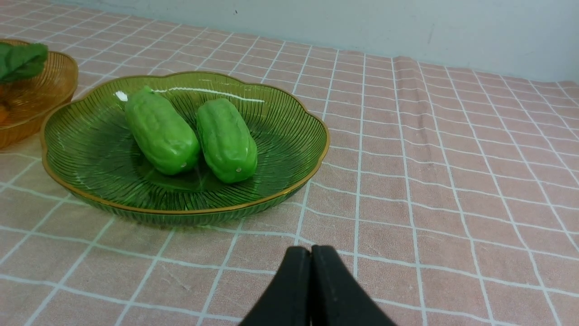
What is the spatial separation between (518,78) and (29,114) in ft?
2.399

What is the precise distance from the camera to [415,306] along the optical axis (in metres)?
0.290

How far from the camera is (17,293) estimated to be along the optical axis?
0.865ft

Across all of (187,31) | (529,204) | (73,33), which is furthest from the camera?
(187,31)

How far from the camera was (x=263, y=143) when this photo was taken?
17.41 inches

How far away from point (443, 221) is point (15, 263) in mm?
340

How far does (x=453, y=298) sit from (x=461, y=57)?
54.0cm

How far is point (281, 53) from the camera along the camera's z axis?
68.4 cm

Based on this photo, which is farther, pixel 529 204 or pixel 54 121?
pixel 529 204

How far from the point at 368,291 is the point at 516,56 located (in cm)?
59.6

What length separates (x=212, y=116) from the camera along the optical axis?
1.279ft

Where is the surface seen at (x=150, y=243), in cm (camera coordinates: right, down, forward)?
(-11.1, 5.5, 31.1)

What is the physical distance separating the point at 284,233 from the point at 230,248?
4.6cm

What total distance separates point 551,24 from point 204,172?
62.3cm

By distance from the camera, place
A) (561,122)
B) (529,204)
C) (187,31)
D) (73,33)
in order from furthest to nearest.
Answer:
(187,31) > (73,33) > (561,122) > (529,204)

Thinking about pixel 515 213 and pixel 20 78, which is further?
pixel 20 78

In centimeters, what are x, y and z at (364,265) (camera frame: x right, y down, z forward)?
(5.1, 7.3, 31.7)

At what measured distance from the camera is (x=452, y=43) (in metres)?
0.710

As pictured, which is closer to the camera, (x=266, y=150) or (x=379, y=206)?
(x=379, y=206)

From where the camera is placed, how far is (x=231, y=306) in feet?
0.896

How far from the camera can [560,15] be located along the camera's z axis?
66.0 cm

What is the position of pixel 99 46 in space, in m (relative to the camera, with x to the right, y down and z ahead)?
(-0.298, -0.186, 0.619)

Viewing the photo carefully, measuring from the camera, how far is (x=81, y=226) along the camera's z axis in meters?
0.317
